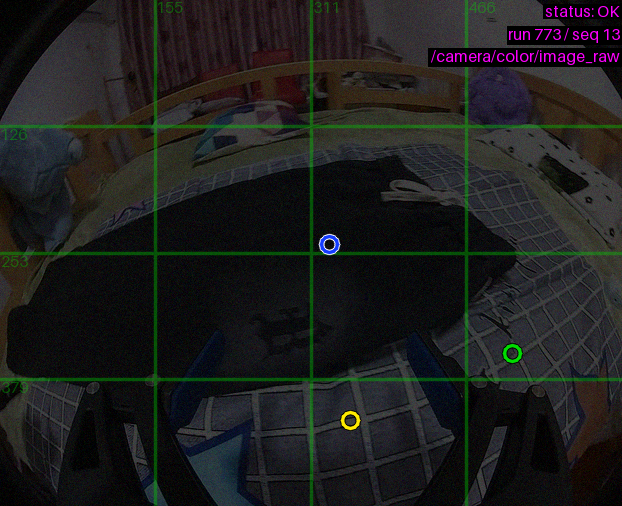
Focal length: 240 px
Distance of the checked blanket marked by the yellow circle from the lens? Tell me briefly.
I'd estimate 15.6 centimeters.
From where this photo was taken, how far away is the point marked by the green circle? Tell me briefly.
16.5 centimeters or so.
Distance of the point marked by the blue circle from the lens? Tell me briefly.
Maybe 25.8 centimeters.
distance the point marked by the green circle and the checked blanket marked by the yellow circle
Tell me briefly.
Approximately 17.1 centimeters.
